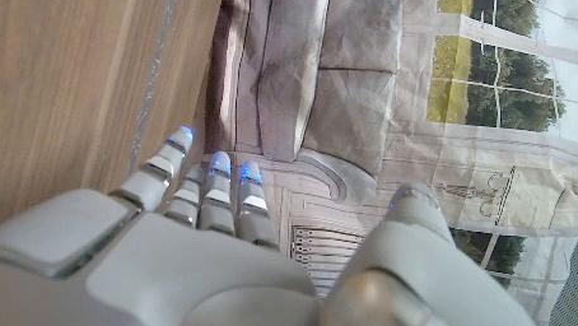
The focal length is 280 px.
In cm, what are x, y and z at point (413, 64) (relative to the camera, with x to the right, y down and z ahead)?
(23.0, -17.3, 58.0)

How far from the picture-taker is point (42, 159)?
5.67 inches

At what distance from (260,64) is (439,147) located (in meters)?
0.381

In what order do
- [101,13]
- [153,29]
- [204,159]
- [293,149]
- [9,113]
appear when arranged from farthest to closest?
[293,149], [204,159], [153,29], [101,13], [9,113]

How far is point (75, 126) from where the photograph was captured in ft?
0.551

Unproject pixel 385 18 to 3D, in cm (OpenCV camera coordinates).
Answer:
(18.5, -26.5, 59.7)

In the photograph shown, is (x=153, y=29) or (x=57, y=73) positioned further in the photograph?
(x=153, y=29)

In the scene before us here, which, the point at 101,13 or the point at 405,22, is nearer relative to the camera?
the point at 101,13

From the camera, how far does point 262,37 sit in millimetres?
595

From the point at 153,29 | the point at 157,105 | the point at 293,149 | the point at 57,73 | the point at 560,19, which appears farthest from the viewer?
the point at 560,19

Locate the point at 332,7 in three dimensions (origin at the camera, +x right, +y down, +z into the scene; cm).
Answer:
(8.9, -30.8, 62.6)

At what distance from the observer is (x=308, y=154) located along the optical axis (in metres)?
0.599

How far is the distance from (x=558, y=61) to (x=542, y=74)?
0.196 ft

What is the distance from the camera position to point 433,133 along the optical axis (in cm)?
58.2

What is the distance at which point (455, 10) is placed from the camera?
58.8cm

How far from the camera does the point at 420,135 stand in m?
0.584

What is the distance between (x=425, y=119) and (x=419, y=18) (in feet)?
0.588

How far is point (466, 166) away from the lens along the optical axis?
587 mm

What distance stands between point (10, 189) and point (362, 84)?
0.558m

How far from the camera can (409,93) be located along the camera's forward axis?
58.3 centimetres

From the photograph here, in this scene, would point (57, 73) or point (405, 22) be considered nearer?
point (57, 73)

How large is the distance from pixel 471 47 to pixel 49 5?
2.173ft

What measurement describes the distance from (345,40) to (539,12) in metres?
0.405
